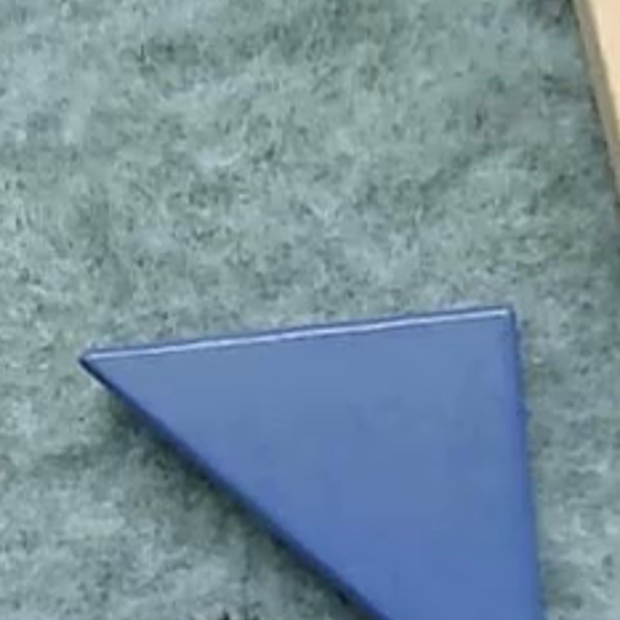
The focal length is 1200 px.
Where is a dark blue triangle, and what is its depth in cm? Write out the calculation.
Position in the image: (371, 440)
Edge pixels: (311, 560), (515, 321)
Span in pixels = sqrt((515 - 311)^2 + (560 - 321)^2) = 314 px
Physical span: about 3.2 cm
Depth = focal length * physical span / span in pixels = 1200 * 3.2 / 314 = 12.2 cm
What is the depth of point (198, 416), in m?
0.12
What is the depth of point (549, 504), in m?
0.13
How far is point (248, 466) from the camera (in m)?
0.12
